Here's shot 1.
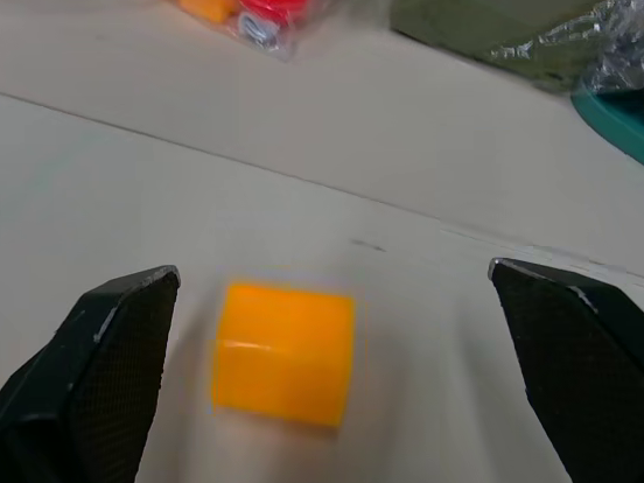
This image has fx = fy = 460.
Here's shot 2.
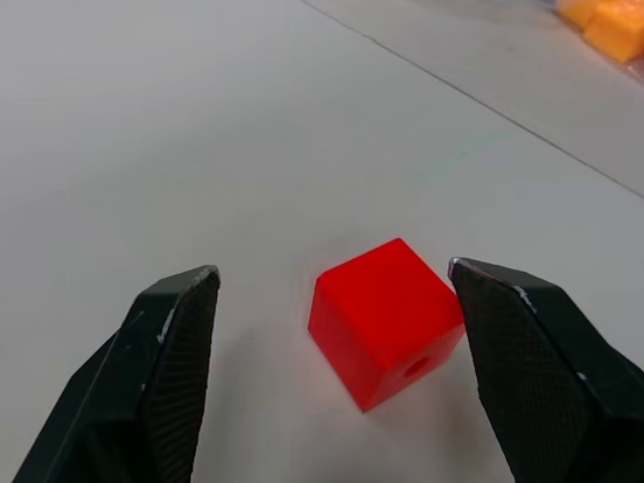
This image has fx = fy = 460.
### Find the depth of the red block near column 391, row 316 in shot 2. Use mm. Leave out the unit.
100

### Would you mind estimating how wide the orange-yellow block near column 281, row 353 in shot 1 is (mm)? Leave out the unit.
30

